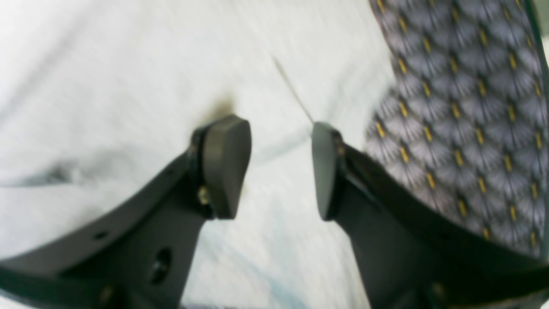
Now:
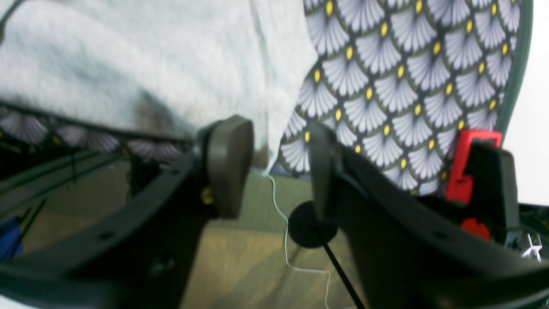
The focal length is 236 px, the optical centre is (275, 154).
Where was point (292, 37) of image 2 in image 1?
out of view
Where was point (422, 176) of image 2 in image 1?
out of view
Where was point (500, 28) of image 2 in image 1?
out of view
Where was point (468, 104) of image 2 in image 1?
out of view
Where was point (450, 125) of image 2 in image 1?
out of view
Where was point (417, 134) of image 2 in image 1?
out of view
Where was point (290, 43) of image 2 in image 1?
out of view
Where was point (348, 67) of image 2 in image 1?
out of view
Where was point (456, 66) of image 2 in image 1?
out of view
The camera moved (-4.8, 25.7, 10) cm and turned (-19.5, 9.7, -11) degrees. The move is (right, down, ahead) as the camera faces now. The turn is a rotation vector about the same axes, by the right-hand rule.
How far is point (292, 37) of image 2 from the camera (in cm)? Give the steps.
Same point in image 1: out of view, so can't triangulate
Depth ≈ 13.4 cm
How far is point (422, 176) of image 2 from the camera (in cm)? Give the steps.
Same point in image 1: out of view, so can't triangulate
Depth ≈ 18.1 cm
